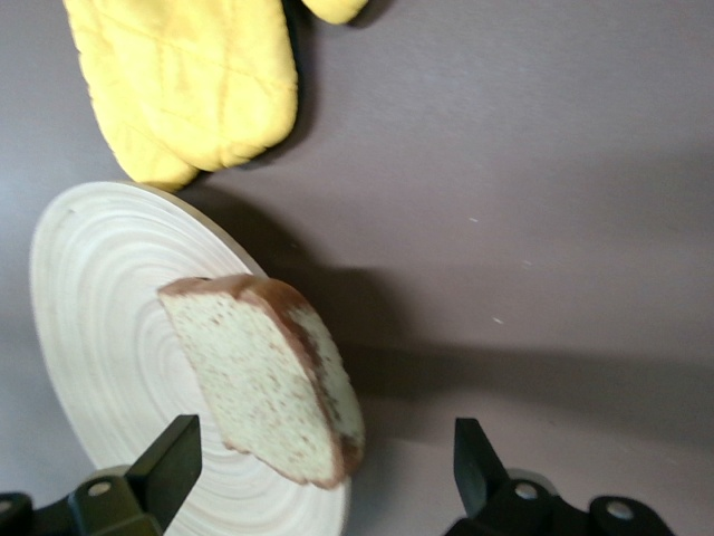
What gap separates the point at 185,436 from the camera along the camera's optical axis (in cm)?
13.7

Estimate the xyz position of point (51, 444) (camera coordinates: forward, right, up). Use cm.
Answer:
(54.1, -39.0, -22.2)

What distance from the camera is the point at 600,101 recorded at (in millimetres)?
155

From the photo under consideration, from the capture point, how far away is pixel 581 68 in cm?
15.5

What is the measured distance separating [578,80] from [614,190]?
0.042 metres

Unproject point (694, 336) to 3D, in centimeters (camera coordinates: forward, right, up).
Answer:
(16.0, 12.5, -2.5)

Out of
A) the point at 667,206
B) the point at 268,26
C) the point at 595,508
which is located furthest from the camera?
the point at 268,26

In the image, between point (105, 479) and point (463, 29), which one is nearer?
point (105, 479)

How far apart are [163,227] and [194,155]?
0.049m

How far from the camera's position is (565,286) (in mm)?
178

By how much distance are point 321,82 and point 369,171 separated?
4.9 centimetres

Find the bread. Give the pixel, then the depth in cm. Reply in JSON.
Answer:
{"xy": [268, 391], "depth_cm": 20.1}

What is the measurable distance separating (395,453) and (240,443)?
0.306 ft

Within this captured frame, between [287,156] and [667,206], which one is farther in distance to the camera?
[287,156]

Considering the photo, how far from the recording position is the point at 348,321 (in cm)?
24.1

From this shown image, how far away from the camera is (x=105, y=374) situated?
356 millimetres

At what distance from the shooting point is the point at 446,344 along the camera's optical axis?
8.41 inches

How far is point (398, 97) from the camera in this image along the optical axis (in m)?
0.191
